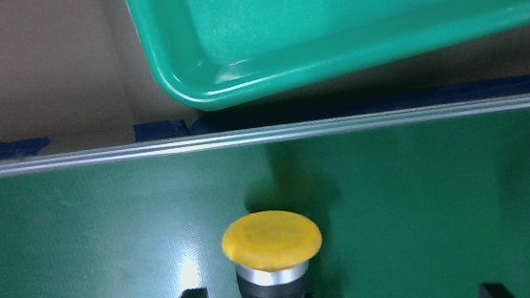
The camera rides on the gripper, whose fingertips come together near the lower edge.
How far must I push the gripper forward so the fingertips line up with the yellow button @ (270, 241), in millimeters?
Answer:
Something like 14 mm.
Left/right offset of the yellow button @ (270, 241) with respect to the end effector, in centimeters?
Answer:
From here, 2.6 cm left.
